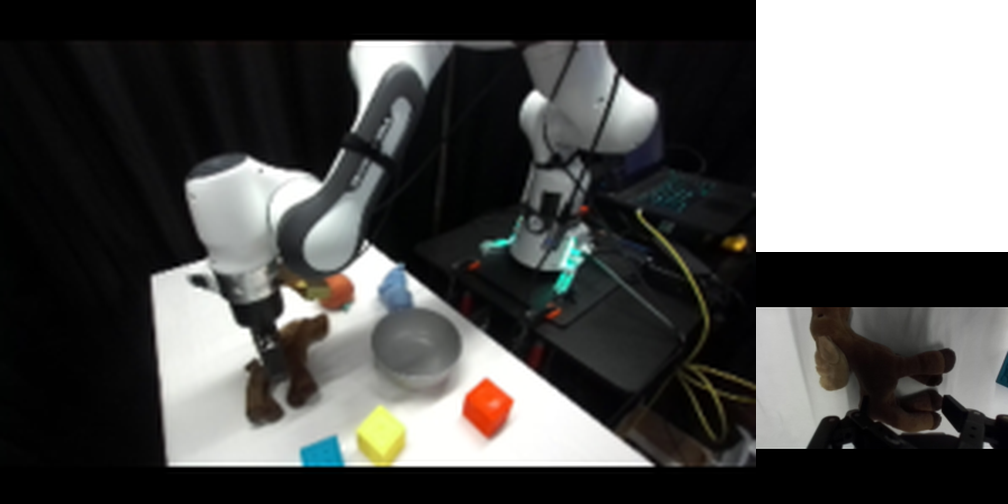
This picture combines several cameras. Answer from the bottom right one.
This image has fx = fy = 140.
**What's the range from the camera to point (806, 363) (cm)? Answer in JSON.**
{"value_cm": 20.3}

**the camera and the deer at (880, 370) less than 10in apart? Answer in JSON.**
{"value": true}

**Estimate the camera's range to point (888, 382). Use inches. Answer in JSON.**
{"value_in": 6.5}

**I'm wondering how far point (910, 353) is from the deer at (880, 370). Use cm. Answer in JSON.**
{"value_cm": 6.8}

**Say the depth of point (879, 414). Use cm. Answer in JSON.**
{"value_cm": 18.2}

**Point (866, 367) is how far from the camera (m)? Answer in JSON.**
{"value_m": 0.159}

